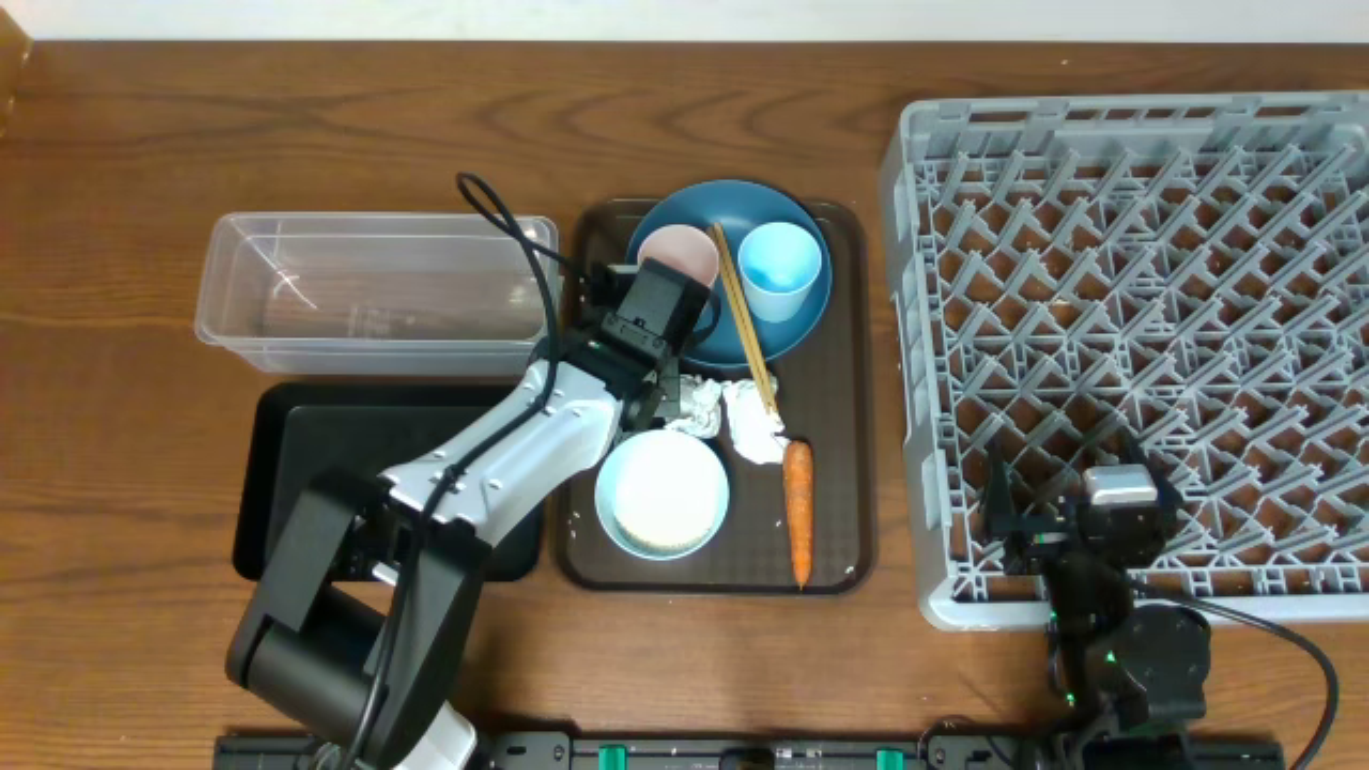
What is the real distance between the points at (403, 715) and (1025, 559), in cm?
46.2
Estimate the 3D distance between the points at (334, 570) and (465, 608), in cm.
8.9
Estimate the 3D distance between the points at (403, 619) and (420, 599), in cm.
1.2
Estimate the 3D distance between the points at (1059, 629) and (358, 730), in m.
0.482
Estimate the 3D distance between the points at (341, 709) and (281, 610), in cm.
5.4
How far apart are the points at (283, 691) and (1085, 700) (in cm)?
50.6
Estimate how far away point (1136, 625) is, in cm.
59.9
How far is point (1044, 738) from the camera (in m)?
0.712
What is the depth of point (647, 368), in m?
0.647
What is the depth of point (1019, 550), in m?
0.696
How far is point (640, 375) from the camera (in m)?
0.637
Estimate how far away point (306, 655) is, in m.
0.456
